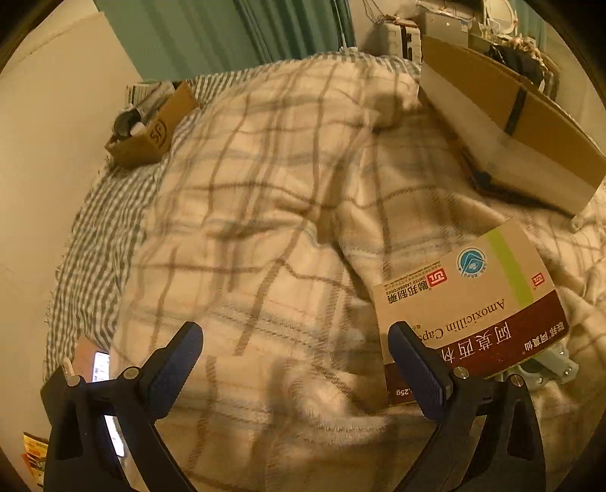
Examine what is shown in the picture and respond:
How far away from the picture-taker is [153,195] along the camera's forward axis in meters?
0.335

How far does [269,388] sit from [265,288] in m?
0.064

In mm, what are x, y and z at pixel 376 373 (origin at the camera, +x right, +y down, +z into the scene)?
(46, 64, 113)

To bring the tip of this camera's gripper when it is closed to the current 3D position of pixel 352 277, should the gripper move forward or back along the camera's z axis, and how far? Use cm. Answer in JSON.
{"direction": "forward", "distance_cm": 3.6}

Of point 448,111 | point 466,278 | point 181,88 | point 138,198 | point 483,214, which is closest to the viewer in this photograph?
point 466,278

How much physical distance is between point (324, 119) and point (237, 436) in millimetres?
275

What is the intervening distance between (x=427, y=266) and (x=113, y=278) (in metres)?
0.396

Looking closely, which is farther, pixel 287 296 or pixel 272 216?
pixel 272 216

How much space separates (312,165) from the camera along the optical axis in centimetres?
20.0

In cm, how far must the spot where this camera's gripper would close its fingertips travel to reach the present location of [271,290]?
2.7

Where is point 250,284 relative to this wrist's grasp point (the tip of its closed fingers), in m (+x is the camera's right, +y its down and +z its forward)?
(-0.029, -0.018, 0.022)

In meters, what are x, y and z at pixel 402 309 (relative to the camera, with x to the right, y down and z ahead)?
(0.058, 0.027, 0.114)

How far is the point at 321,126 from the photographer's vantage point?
0.688 ft

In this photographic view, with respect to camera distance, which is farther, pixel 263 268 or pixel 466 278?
pixel 263 268

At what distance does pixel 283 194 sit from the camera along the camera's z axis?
191mm

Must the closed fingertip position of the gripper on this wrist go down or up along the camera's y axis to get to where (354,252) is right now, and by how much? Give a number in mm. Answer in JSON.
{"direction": "up", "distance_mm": 40}

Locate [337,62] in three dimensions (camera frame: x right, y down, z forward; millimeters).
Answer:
(73, -333, 285)

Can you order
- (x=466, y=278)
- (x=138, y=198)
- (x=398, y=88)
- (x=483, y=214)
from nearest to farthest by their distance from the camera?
(x=466, y=278)
(x=483, y=214)
(x=398, y=88)
(x=138, y=198)

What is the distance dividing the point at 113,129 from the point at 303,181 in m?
0.472

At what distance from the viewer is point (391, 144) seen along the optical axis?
0.211 m

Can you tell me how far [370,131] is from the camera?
0.675 feet

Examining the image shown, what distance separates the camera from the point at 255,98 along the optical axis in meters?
0.251

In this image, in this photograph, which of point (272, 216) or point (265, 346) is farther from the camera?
point (272, 216)

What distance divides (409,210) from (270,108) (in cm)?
20.4

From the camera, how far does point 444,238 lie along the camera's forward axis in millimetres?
139

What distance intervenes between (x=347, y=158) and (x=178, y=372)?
206 mm

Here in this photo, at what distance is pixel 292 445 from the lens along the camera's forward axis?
0.082 metres
